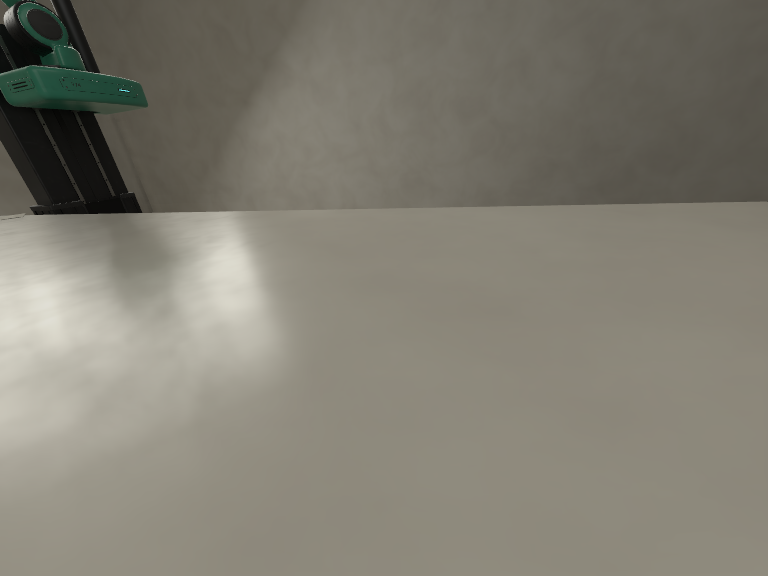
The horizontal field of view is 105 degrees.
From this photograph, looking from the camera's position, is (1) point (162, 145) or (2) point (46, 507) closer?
(2) point (46, 507)

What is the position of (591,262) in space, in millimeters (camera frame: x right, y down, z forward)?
(142, -17, 201)

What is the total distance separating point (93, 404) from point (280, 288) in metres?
0.107

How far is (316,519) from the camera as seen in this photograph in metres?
0.074

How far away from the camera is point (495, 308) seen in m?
0.158

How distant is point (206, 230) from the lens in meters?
0.387

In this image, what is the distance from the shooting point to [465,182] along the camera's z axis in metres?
3.450

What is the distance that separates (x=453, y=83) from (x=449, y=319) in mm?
3687

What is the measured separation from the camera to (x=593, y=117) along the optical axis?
112.66 inches

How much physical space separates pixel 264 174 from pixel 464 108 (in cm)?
276.8

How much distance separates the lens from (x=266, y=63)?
11.522 ft

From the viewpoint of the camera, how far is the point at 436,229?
306 millimetres

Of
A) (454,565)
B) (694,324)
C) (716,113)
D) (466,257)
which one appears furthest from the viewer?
(716,113)

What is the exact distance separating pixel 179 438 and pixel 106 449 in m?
0.023

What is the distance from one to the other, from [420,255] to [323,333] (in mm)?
120

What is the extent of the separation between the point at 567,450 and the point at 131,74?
6.144 metres

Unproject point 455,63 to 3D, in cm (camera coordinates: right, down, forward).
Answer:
(72.7, -228.1, 298.9)

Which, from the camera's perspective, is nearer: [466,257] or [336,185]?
[466,257]

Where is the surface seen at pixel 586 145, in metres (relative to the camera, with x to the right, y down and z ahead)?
(2.046, -1.440, 2.972)

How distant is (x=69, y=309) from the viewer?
0.650 feet

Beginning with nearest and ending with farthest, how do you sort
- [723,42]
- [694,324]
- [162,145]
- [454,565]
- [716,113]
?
[454,565] < [694,324] < [723,42] < [716,113] < [162,145]

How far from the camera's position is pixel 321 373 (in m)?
0.122

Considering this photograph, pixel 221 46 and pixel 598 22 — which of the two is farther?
pixel 221 46
